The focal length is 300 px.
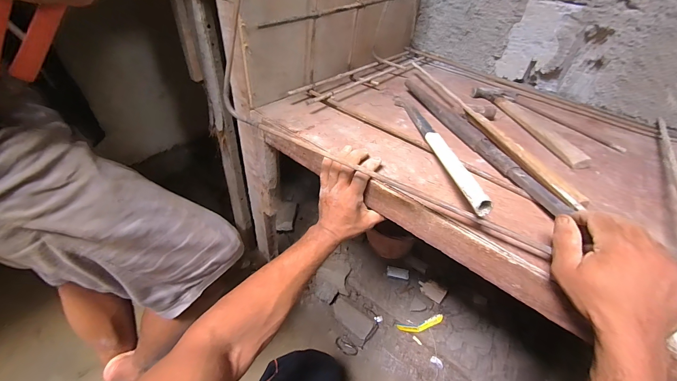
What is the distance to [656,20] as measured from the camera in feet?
2.025

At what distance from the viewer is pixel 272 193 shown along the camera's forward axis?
76.9cm

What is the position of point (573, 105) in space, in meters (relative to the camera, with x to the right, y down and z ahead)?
(0.577, -0.208, 0.730)

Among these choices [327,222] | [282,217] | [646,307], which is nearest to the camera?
[646,307]

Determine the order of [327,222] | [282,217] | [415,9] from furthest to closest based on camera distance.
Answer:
1. [282,217]
2. [415,9]
3. [327,222]

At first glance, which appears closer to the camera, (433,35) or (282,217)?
(433,35)

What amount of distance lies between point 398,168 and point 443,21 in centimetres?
63.3

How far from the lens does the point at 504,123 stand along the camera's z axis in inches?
24.94

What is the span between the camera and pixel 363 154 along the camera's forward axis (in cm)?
49.0

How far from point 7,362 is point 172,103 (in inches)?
39.36

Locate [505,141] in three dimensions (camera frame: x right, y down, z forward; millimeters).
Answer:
(288, -84, 512)

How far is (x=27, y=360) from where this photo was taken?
81.7 centimetres

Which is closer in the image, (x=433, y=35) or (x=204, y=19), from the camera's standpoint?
(x=204, y=19)

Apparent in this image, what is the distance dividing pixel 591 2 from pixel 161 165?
1.613 m

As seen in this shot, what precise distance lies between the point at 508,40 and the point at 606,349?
0.784 metres

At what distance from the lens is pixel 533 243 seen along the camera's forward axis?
34.7 cm

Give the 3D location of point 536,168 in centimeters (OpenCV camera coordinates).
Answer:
(30.1, -3.4, 45.2)

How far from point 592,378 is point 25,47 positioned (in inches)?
24.19

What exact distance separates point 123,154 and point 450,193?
4.576 ft

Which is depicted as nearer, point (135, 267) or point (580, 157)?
point (135, 267)

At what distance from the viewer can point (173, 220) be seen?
402mm

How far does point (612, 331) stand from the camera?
0.922ft

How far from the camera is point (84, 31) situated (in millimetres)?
975
